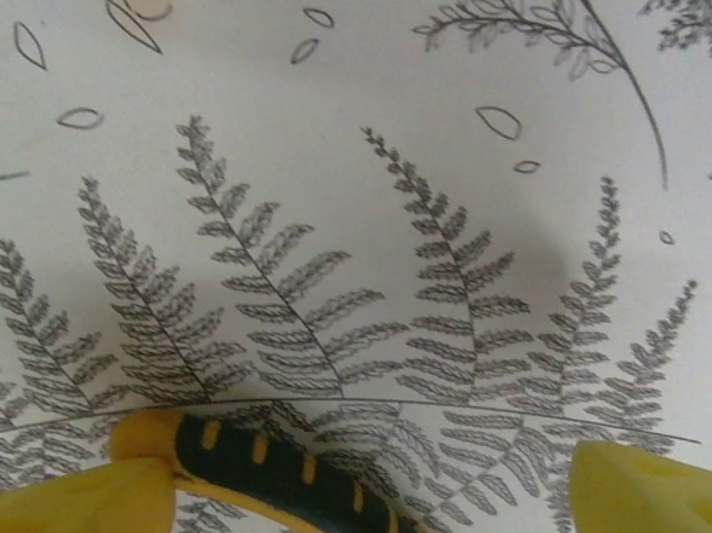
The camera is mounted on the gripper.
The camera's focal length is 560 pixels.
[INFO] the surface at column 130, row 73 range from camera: 3.4 inches
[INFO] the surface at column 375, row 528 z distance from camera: 4.1 inches
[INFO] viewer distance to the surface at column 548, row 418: 4.4 inches
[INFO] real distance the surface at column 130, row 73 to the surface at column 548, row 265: 3.1 inches
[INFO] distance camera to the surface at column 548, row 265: 4.0 inches
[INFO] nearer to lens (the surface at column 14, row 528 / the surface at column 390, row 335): The surface at column 14, row 528
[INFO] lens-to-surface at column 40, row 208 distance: 3.6 inches
